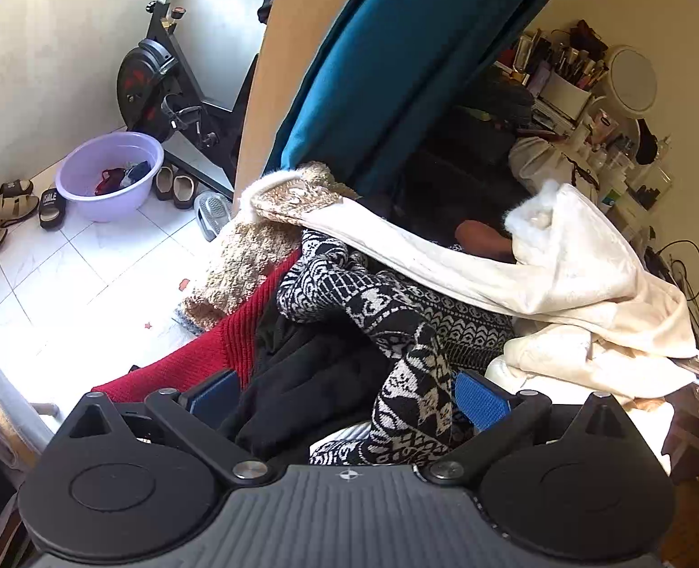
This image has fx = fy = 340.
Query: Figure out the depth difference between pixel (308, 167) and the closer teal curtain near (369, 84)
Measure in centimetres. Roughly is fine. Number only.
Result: 13
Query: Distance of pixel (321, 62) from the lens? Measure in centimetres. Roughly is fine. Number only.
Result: 40
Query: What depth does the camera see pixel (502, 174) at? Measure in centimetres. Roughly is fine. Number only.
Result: 56
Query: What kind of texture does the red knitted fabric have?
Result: Ribbed
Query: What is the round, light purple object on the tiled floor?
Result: A plastic basin
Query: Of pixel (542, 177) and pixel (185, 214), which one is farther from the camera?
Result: pixel (185, 214)
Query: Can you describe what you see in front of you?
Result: Your gripper is over a pile of clothes in a cluttered room, with a blue-green curtain, cosmetics and a mirror to the right, and an exercise bike, a purple basin and shoes on a white tiled floor to the left.
